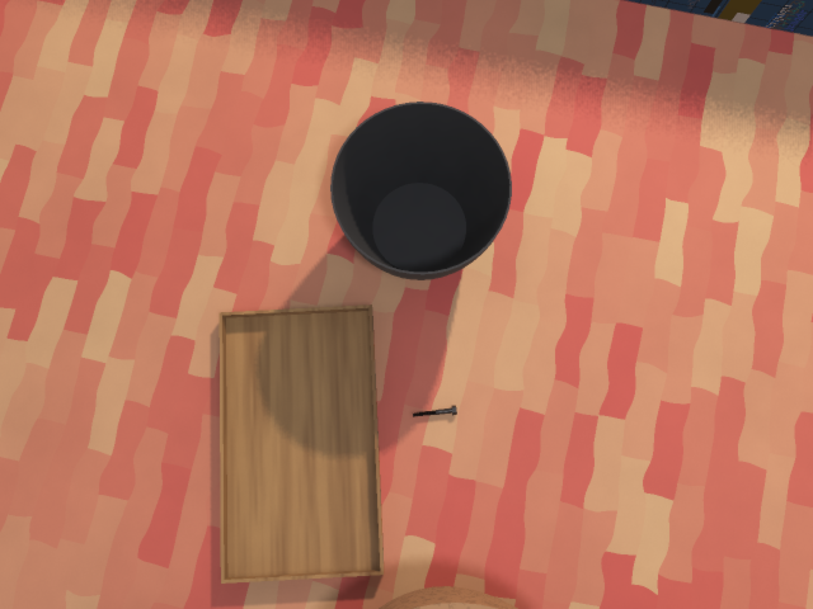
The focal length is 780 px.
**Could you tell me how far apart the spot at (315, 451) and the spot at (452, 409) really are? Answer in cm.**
8

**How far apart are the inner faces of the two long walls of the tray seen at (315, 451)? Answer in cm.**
8

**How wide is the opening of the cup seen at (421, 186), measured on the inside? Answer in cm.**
9

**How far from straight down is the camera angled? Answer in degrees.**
11

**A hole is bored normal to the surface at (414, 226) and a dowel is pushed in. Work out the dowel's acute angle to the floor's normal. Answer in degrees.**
0

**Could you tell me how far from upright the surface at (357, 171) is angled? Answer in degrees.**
13

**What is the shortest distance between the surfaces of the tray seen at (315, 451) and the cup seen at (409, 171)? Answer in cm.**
2

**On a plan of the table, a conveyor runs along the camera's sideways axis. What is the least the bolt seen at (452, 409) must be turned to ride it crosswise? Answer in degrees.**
85

